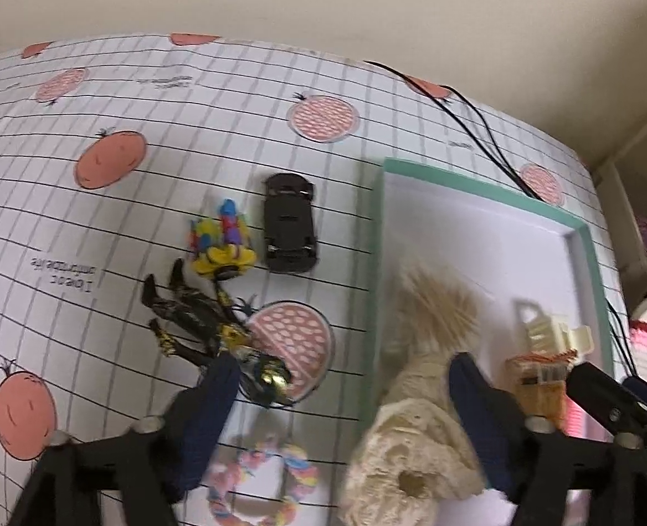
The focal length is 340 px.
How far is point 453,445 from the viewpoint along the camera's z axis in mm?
148

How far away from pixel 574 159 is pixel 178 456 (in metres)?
0.54

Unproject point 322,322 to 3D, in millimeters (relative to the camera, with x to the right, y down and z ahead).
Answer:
(-1, 38, 217)

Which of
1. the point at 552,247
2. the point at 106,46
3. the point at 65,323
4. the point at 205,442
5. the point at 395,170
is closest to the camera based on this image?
the point at 205,442

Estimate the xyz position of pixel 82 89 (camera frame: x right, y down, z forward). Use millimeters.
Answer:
(-269, -191, 269)

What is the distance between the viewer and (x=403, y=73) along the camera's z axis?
1.255 feet

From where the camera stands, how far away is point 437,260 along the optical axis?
0.814 feet

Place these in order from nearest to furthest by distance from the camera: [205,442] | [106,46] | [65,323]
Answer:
[205,442] → [65,323] → [106,46]

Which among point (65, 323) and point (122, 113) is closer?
point (65, 323)

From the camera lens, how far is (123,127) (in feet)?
0.84

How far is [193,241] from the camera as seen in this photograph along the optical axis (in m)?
0.20

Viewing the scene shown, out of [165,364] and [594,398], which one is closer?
[594,398]

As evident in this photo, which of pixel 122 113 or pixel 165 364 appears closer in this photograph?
pixel 165 364

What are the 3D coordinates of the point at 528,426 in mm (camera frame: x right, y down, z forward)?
(50, 40, 66)

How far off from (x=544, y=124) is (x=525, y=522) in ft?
1.75

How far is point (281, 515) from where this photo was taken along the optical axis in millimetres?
154

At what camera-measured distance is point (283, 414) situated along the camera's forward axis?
188 mm

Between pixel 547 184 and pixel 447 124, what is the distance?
141 millimetres

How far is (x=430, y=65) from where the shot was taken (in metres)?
0.37

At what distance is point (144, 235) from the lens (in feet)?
0.72

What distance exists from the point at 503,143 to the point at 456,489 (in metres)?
0.36

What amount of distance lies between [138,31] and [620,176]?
0.78m

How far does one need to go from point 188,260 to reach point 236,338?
73mm
